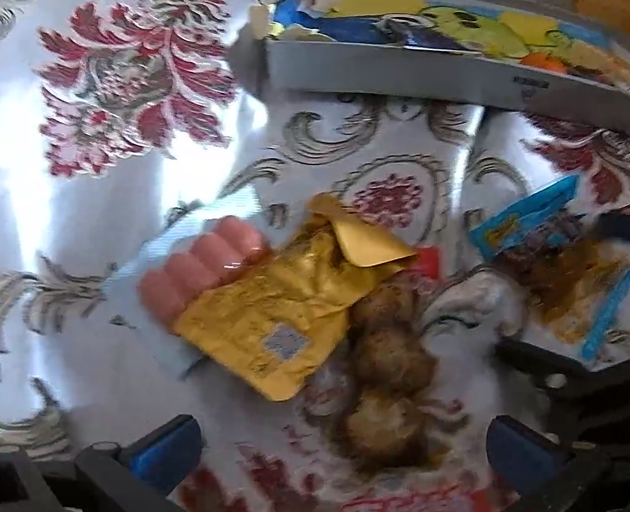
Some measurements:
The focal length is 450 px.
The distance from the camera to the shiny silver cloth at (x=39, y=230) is 18.3 cm.
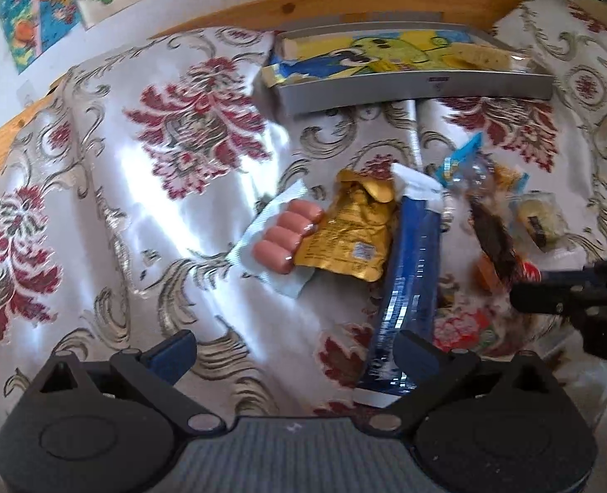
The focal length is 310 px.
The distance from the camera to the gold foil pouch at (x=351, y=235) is 21.1 cm.
